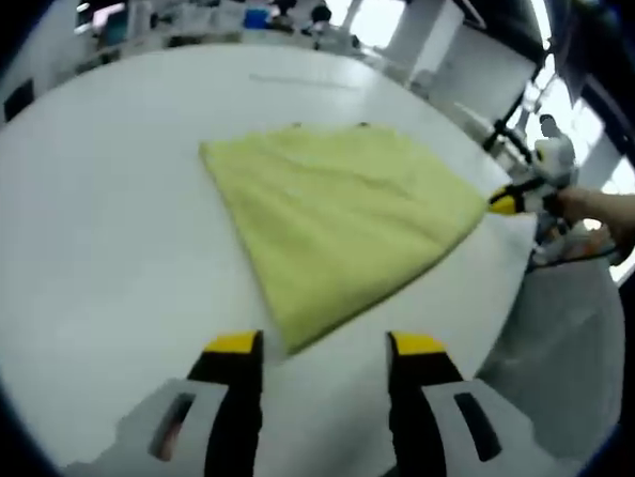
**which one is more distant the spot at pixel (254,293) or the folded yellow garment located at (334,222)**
The folded yellow garment located at (334,222).

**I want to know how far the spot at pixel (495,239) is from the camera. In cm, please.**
27.4cm.

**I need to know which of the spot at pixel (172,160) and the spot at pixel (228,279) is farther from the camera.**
The spot at pixel (172,160).

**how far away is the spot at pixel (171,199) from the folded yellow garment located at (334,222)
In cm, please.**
13.7cm.

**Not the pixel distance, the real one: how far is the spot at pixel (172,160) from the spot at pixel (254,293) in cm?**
15.8cm.

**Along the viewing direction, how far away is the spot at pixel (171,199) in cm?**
15.7cm.

